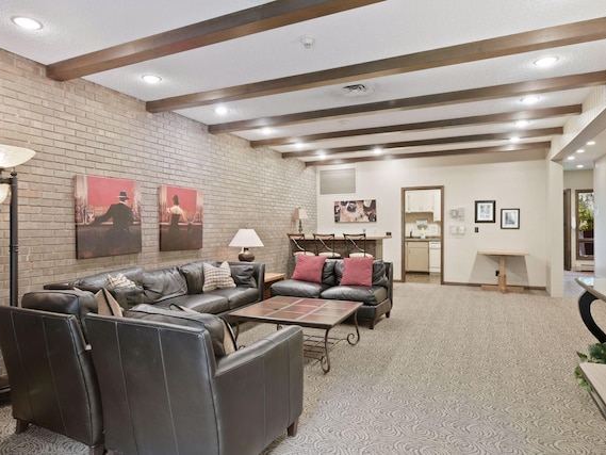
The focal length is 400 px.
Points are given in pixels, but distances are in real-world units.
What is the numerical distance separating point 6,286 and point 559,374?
4.90 metres

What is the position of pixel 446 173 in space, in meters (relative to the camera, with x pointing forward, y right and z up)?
(8.72, 3.12, 1.18)

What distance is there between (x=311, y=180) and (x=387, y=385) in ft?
22.0

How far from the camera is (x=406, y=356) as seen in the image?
400 cm

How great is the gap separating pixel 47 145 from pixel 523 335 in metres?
5.56

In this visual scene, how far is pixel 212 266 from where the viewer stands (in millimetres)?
5293

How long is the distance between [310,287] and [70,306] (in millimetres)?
3517

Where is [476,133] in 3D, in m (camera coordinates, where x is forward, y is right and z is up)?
(6.80, 2.93, 1.58)

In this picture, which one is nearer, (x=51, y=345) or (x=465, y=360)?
(x=51, y=345)

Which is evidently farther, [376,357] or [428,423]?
[376,357]

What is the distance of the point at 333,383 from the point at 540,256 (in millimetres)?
6511

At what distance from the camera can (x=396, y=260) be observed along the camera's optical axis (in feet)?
29.9

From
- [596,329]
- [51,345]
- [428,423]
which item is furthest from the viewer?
[596,329]

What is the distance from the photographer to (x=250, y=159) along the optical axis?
280 inches

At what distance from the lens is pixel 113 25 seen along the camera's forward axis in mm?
2977

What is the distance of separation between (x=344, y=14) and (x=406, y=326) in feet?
12.3

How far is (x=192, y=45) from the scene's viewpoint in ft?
9.93

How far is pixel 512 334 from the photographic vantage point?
190 inches

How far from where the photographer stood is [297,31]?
315cm

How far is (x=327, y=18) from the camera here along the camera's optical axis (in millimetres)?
2971

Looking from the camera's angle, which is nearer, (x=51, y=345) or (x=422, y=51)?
(x=51, y=345)

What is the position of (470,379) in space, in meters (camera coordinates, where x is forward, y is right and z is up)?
(3.42, 1.42, -1.29)

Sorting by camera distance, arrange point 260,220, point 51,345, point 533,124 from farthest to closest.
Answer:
point 260,220
point 533,124
point 51,345
